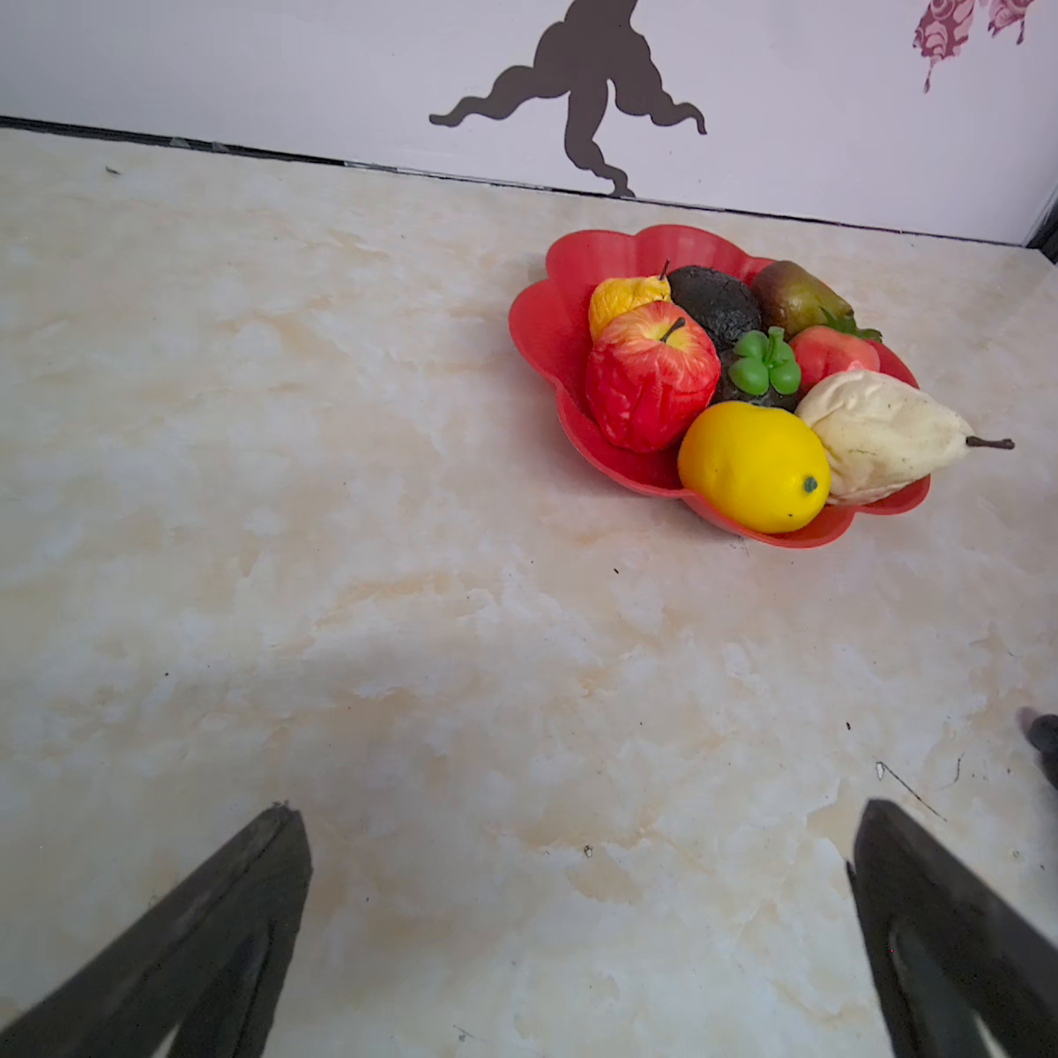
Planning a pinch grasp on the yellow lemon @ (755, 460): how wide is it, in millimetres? It's about 71 millimetres across.
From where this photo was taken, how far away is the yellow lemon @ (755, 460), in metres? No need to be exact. 0.27 metres.
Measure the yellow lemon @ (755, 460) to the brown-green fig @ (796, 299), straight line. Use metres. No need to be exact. 0.16 metres or so.
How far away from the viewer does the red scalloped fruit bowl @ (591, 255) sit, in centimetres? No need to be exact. The camera is 39 centimetres from the red scalloped fruit bowl @ (591, 255).
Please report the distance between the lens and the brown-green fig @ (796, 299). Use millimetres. 378 millimetres, roughly.
